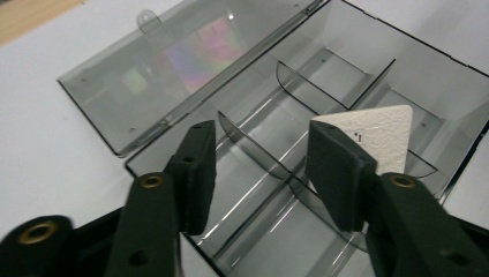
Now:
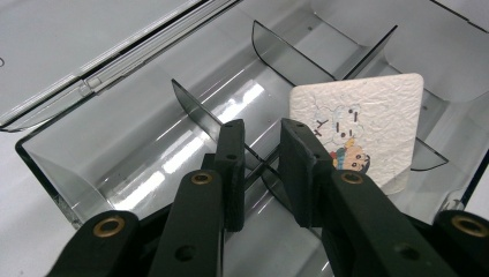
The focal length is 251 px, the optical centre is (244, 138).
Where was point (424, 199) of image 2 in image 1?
hidden
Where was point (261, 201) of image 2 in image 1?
[288, 205]
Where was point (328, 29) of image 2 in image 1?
[338, 60]
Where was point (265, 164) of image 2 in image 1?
[292, 174]
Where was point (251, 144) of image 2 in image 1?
[280, 159]
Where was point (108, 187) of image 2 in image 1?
hidden
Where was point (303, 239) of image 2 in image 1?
[324, 233]
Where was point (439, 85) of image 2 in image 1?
[436, 106]
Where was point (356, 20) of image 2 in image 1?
[362, 54]
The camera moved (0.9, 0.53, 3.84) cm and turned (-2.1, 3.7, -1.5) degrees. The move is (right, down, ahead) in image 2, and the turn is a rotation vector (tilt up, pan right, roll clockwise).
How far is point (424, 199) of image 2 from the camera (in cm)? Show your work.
Match in image 1: hidden, so can't triangulate
Depth ≈ 13.1 cm
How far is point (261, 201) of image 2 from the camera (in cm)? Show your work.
Match in image 1: (288, 205)
Lens distortion: small
With the camera's turn undone = (288, 205) rotated by (2.1, -3.7, 1.5) degrees = (270, 196)
Parallax in x = 270 − 261 = 9 px, too small to triangulate
Depth ≈ 12.4 cm
